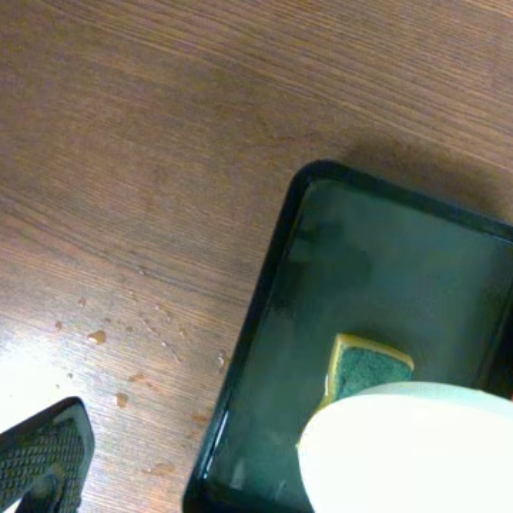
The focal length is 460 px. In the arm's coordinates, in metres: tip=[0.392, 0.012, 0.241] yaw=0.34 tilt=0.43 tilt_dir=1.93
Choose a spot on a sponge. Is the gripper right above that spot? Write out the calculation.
Sponge: pixel (366, 368)
Spot straight below the gripper: (325, 296)
Error right in the picture ≈ 0.029 m
Error up in the picture ≈ -0.046 m
Picture right, in the arm's axes = (cos(yaw), sin(yaw)) = (cos(0.34), sin(0.34)) = (0.943, 0.333)
Picture up, in the arm's axes = (-sin(yaw), cos(yaw)) = (-0.333, 0.943)
Move = error right · picture right + error up · picture up = 0.029 · (0.943, 0.333) + (-0.046) · (-0.333, 0.943) = (0.043, -0.034) m
Goal = tip + move = (0.392, 0.012) + (0.043, -0.034) = (0.435, -0.022) m
Distance to move = √(0.043² + (-0.034)²) = 0.055 m
Lined up (within 0.02 m)? 0.055 ≥ 0.02, so no
